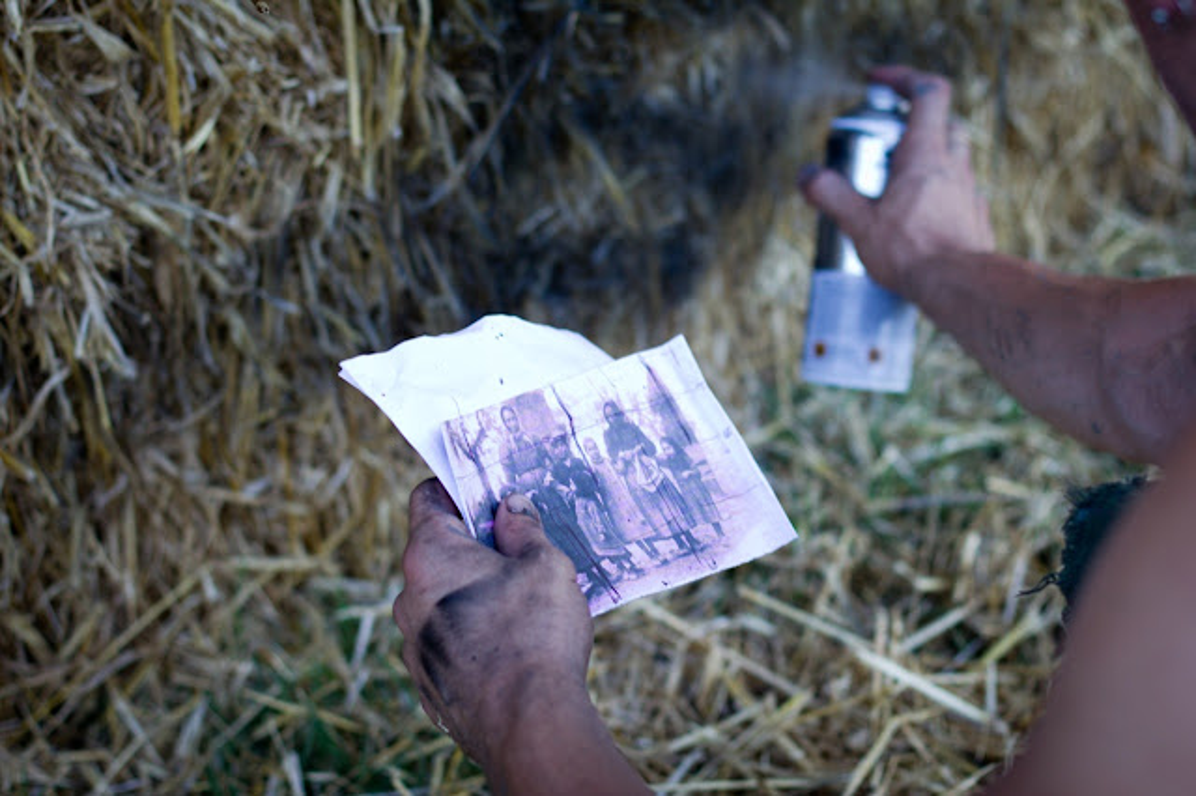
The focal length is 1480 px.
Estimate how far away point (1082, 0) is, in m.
1.237
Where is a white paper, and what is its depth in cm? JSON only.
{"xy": [583, 451], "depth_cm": 72.6}
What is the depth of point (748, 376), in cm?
116.3
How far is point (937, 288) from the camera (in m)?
0.871
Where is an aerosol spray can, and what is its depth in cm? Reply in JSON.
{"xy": [840, 279], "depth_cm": 94.5}
